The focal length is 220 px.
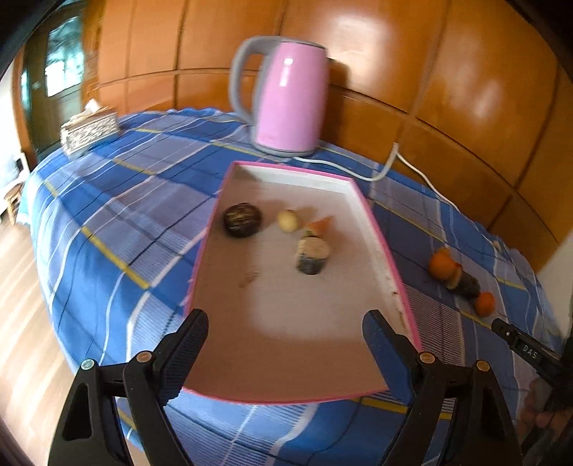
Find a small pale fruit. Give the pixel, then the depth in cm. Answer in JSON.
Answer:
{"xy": [287, 220], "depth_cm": 23.9}

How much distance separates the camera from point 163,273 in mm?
186

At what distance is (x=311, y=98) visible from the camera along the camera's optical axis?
328mm

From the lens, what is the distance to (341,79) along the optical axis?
15.94 inches

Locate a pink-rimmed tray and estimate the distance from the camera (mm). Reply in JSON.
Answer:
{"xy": [376, 229], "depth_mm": 245}

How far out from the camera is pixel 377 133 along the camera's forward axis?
459 mm

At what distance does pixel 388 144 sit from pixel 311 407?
56.1cm

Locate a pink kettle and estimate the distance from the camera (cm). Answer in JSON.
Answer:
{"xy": [286, 104], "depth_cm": 32.9}

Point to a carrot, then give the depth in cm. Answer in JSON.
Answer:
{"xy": [318, 225], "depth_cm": 24.3}

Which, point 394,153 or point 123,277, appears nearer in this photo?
point 123,277

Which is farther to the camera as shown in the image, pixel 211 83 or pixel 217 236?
pixel 211 83

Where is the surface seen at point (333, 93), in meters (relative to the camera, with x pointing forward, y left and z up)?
(0.437, -0.121, 0.388)

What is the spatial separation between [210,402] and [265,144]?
16.10 inches

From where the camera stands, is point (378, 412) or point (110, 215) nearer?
point (378, 412)

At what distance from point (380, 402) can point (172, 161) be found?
0.45 metres

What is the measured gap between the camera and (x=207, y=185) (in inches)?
11.79

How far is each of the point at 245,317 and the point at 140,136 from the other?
548 millimetres

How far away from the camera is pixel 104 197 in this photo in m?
0.24

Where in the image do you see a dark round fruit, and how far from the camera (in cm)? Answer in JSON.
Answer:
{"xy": [241, 220], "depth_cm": 22.2}

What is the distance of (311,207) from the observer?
29.5cm

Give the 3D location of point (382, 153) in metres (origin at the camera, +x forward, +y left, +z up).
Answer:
(0.486, -0.251, 0.246)

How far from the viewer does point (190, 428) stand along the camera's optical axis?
0.456 feet

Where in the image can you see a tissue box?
[89,130]
